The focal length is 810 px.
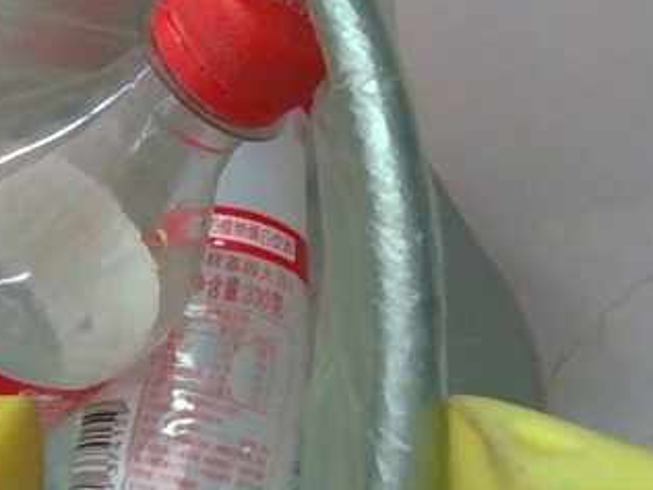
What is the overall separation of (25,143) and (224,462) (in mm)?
84

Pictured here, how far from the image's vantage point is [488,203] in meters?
0.382

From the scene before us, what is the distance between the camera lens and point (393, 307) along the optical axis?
98mm

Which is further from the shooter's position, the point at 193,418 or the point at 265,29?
the point at 193,418

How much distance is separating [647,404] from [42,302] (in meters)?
0.267

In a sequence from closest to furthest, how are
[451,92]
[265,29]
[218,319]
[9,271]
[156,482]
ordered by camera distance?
[265,29] < [9,271] < [156,482] < [218,319] < [451,92]

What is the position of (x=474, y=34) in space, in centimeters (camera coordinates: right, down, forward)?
(7.2, -10.4, 40.0)

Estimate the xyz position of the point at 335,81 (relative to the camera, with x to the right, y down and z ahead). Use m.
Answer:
(0.001, -0.022, 0.107)

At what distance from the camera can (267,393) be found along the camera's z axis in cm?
19.9

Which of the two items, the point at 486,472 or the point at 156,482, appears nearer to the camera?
the point at 486,472

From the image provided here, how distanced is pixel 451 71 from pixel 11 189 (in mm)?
289

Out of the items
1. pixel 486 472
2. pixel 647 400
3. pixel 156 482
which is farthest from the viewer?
pixel 647 400

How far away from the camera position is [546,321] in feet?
1.191

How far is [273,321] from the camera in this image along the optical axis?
0.208 m

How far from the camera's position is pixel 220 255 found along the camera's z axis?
0.688 ft

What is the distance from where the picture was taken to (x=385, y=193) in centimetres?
10.0

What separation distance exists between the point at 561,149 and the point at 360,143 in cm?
29.1

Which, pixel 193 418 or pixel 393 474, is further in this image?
pixel 193 418

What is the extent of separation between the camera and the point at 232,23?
124 millimetres

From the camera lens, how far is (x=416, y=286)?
97mm

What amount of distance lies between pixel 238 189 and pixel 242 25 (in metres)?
0.101

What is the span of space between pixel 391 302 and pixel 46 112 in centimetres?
8.9

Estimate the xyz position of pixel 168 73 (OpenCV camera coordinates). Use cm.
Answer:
(-2.6, -2.8, 13.1)
